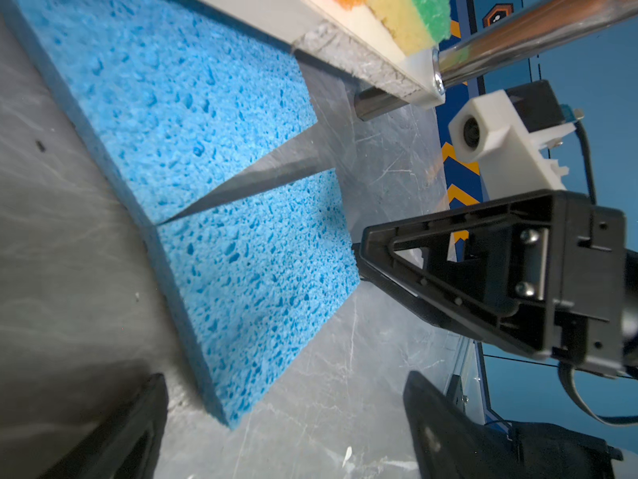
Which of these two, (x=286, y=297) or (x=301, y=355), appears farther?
(x=301, y=355)

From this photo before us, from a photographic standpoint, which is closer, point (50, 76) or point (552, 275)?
point (50, 76)

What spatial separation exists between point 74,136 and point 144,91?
2.6 centimetres

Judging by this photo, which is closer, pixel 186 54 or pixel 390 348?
pixel 186 54

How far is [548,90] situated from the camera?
174 millimetres

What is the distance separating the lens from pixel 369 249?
0.140 meters

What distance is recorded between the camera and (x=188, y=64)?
95mm

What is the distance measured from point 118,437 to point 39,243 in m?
0.055

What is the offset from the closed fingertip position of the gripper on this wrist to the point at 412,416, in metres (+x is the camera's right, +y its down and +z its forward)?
(0.043, 0.006, 0.002)

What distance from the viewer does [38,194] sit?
6.8cm

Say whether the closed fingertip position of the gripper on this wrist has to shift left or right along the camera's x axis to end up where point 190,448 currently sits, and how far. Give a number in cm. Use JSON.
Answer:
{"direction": "left", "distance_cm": 3.8}

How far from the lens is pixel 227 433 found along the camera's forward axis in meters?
0.115

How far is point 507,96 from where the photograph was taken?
0.571ft

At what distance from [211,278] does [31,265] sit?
0.050 m

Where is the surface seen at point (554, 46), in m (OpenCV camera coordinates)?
(0.145, -0.113, 0.186)

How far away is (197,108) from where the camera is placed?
0.320ft

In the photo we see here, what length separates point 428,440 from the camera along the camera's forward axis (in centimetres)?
8.7

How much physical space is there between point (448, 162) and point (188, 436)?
62.6 centimetres

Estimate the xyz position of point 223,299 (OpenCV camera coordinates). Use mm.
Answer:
(-37, 21, 99)

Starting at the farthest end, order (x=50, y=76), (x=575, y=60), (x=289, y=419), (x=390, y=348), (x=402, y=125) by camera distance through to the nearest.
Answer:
(x=575, y=60) > (x=402, y=125) > (x=390, y=348) > (x=289, y=419) > (x=50, y=76)

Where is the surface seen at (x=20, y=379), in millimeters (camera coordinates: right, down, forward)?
(-80, 35, 63)

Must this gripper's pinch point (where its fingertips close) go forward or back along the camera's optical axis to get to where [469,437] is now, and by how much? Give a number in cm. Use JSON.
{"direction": "back", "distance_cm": 2.4}

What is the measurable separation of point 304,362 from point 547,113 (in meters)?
0.196

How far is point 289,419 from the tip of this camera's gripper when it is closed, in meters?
0.068

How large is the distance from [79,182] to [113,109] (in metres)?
0.024

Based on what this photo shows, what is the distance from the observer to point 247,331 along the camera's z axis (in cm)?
10.8

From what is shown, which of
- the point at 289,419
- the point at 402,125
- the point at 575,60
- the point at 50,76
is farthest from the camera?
the point at 575,60
